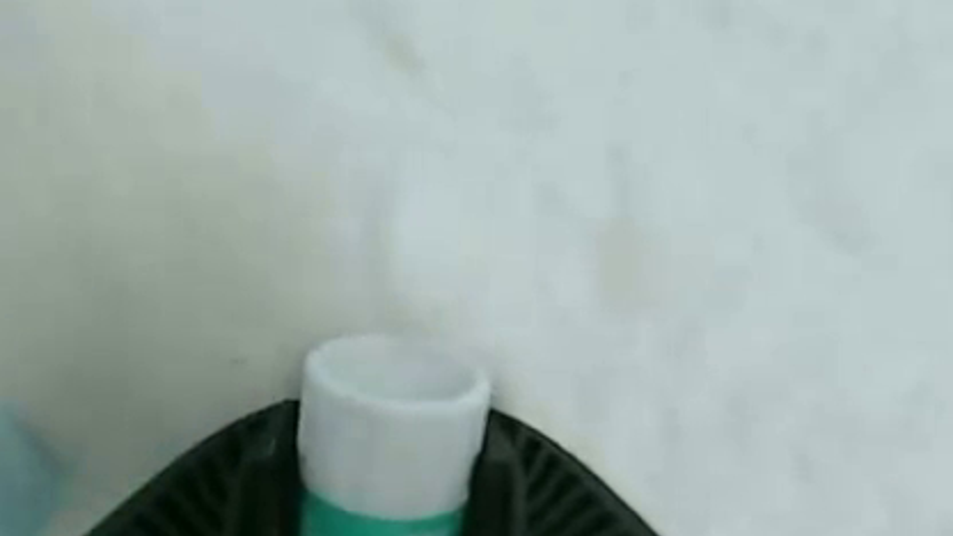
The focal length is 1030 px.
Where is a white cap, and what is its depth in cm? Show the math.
Location: (392, 422)
Endpoints: (302, 418), (482, 436)
Apparent size = √((482 − 302)² + (436 − 418)²) = 181 px
Real size ≈ 2.1 cm
Depth = focal length × real size ÷ apparent size = 1030 × 2.1 ÷ 181 = 12.0 cm
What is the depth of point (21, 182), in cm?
13.9
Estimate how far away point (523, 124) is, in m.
0.136
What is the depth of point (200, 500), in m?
0.110
